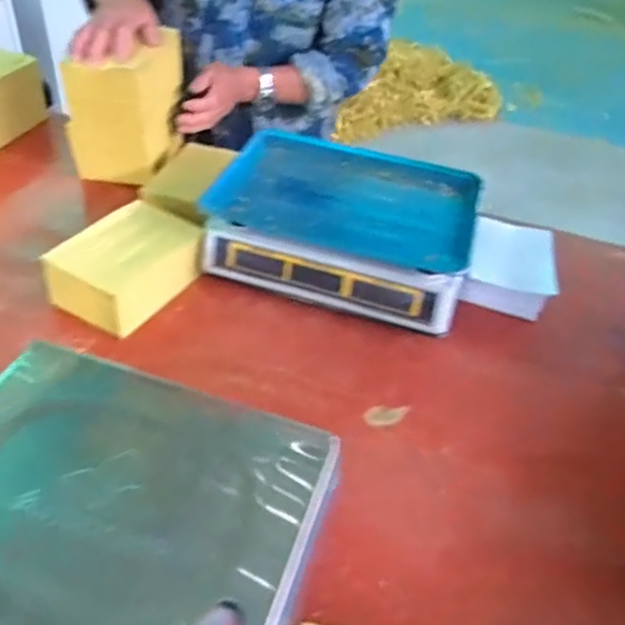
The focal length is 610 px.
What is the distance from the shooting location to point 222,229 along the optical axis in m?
0.729

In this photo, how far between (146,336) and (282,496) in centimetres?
29.8

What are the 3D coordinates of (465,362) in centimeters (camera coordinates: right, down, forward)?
(17.5, 5.6, 71.1)

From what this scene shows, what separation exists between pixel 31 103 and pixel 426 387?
79.2 centimetres

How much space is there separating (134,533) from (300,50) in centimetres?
85.5

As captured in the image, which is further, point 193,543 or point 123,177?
point 123,177

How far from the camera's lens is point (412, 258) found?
2.289 feet

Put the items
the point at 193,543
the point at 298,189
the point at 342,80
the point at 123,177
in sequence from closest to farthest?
the point at 193,543
the point at 298,189
the point at 123,177
the point at 342,80

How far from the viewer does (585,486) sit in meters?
0.607

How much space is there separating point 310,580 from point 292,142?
58.8 cm

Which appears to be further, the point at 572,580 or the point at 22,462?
the point at 572,580

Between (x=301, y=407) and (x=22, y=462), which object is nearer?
(x=22, y=462)

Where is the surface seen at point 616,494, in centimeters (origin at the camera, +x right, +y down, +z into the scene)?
(29.1, 17.4, 60.4)

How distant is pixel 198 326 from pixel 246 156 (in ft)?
0.838

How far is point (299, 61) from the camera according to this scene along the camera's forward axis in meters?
1.030

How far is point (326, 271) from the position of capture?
723mm

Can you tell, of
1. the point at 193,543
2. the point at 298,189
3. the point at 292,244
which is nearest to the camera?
the point at 193,543

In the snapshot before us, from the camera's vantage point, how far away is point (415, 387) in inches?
26.76

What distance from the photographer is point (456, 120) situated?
9.138ft

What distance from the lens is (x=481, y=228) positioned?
0.804 m

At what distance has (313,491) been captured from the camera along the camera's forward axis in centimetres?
47.5

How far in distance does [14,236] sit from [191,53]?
0.462 m

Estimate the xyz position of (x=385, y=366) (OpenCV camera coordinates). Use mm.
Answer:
(83, 61, 701)
